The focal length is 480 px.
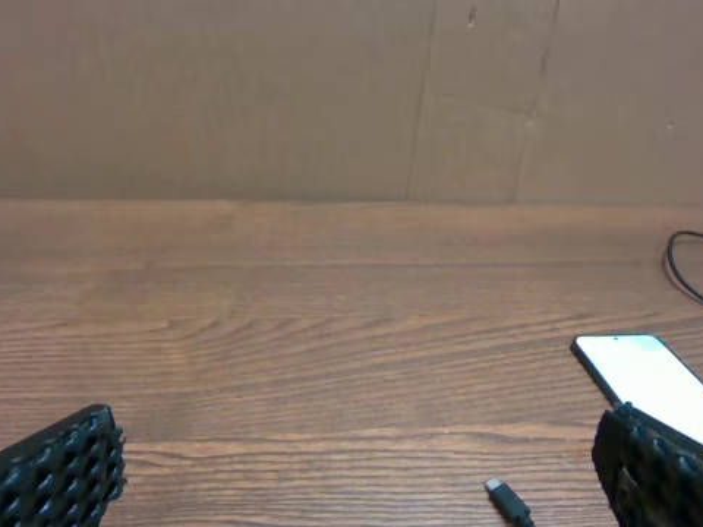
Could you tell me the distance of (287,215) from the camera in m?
0.57

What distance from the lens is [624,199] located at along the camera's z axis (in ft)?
2.19

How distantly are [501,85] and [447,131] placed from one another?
0.08 m

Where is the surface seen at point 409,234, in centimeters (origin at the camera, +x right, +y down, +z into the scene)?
(6.6, -3.3, 54.7)

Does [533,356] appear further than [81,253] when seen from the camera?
No

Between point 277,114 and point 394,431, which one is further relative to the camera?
point 277,114

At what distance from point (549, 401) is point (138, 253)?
0.40 meters

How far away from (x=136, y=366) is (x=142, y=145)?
32.8 centimetres

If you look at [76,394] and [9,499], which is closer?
[9,499]

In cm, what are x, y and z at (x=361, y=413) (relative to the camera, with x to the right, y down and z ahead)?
(0.6, 9.9, 31.5)

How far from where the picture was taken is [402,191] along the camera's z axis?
627 millimetres

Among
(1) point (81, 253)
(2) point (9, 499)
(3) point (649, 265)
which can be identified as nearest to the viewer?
(2) point (9, 499)

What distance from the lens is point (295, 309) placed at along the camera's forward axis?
0.41 meters

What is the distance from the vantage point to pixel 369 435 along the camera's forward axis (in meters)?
0.30

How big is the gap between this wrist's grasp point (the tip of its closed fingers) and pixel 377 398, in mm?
239

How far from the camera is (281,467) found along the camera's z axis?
0.905 ft

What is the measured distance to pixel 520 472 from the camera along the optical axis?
28.2 cm

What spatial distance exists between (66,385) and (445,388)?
26.1 cm

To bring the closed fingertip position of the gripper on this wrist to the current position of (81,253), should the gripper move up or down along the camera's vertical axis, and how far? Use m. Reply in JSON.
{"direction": "up", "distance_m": 0.043}

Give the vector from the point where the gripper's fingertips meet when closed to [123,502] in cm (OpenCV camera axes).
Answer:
(-12.1, 9.4, 15.7)

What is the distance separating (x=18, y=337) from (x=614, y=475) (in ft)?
1.34

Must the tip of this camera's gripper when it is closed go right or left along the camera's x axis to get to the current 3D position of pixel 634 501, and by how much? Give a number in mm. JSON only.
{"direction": "right", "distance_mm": 50}

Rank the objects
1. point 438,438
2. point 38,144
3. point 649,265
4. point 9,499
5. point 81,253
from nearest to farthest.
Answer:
point 9,499 < point 438,438 < point 81,253 < point 649,265 < point 38,144

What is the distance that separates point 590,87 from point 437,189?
0.22m

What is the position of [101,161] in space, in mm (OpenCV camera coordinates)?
(-303, -123, 574)

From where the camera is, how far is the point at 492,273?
482 mm

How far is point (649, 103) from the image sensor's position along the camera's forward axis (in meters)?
0.60
